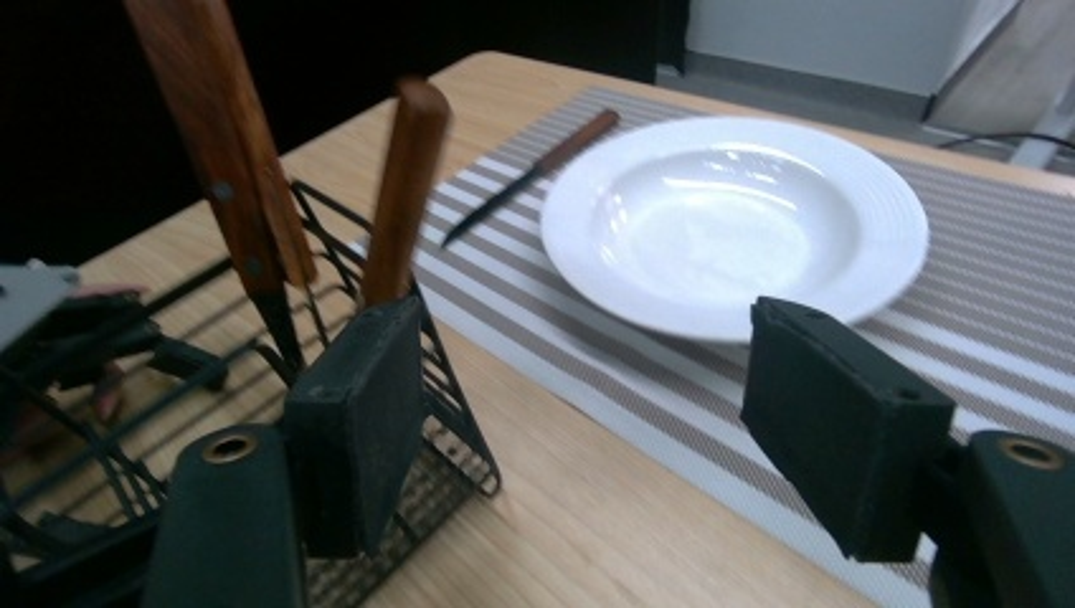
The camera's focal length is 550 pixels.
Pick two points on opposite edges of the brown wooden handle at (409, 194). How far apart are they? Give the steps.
Actual span ≈ 1.1 cm
Edges: (382, 190), (427, 198)
Span in pixels = √((427 − 382)² + (198 − 190)²) = 46 px
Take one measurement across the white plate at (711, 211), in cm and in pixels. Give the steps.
Actual span ≈ 20.6 cm
Edges: (541, 229), (926, 229)
Span in pixels = 926 − 541 = 385 px
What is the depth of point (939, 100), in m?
1.48
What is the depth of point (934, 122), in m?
1.48
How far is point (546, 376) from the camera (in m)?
0.29
